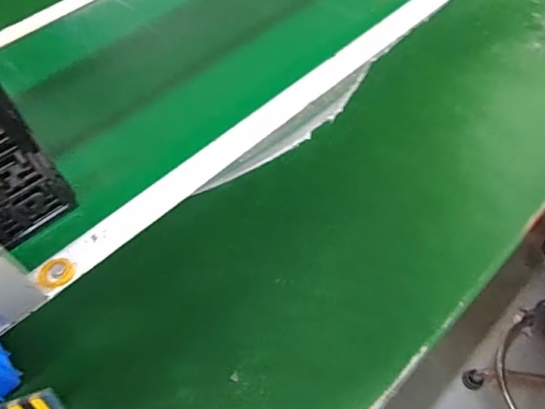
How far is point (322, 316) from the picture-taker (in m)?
0.425

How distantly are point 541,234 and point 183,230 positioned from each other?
1.067 m

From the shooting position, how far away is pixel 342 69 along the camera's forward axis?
0.628 meters

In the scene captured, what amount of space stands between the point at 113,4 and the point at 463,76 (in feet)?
1.896

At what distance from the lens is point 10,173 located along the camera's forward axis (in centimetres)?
43.9

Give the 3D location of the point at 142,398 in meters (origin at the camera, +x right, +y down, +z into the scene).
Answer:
(-0.114, 0.171, 0.393)

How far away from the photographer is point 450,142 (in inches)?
21.20

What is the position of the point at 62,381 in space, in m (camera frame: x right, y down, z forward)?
(-0.190, 0.161, 0.408)

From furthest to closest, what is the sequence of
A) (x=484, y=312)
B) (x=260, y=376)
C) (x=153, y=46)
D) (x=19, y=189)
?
(x=484, y=312)
(x=153, y=46)
(x=19, y=189)
(x=260, y=376)

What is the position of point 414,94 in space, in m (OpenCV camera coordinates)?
(0.183, -0.141, 0.581)

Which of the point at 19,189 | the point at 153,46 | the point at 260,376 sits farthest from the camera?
the point at 153,46

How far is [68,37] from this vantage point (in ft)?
2.579

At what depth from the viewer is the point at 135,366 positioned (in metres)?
0.412

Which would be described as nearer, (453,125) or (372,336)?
(372,336)

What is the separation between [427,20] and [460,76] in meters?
0.137

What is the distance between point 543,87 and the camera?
57.2 cm

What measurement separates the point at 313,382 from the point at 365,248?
14.9cm

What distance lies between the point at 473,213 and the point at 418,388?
0.687 metres

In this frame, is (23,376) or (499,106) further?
(499,106)

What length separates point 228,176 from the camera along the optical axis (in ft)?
1.747

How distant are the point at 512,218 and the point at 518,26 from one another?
34.4 cm

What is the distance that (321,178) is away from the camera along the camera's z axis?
0.518 m

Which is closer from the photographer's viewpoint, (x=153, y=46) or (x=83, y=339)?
(x=83, y=339)
